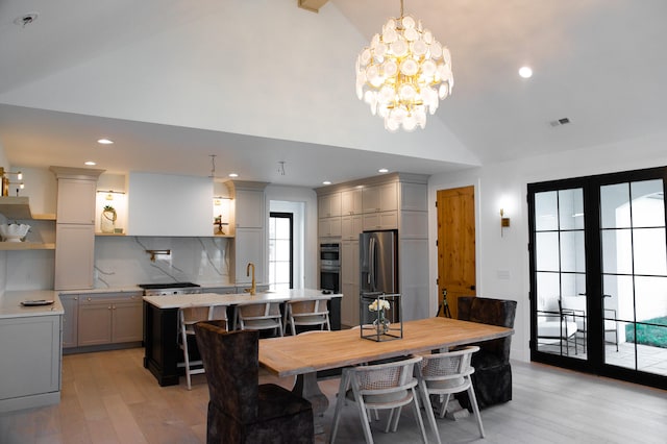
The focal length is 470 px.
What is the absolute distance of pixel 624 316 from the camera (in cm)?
512

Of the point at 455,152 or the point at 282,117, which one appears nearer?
the point at 282,117

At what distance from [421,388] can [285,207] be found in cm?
605

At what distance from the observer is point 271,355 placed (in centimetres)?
315

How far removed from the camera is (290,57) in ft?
15.7

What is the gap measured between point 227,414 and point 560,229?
15.0ft

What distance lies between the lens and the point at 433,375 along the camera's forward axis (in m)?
3.53

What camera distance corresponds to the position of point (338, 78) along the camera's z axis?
5129 mm

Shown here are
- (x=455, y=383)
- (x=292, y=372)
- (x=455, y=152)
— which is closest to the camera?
(x=292, y=372)

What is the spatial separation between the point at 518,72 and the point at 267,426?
3993 millimetres

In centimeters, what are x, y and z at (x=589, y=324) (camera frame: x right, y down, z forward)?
(293, 117, 536)

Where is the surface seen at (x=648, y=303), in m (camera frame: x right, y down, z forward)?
(3.30, 0.86, 4.91)

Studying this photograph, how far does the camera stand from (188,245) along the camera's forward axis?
788 centimetres

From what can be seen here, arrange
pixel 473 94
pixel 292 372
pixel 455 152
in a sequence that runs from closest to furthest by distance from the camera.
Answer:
pixel 292 372, pixel 473 94, pixel 455 152

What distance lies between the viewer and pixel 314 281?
355 inches

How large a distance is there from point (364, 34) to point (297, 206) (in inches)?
176

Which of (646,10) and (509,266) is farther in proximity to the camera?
(509,266)

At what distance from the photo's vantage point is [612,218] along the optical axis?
5.25m

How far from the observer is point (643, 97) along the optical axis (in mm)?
4418

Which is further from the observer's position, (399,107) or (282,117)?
(282,117)

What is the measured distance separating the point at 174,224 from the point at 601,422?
605cm

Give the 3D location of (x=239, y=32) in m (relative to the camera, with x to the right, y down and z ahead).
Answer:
(-0.91, -1.82, 4.50)

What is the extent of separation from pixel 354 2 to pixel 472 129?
215cm
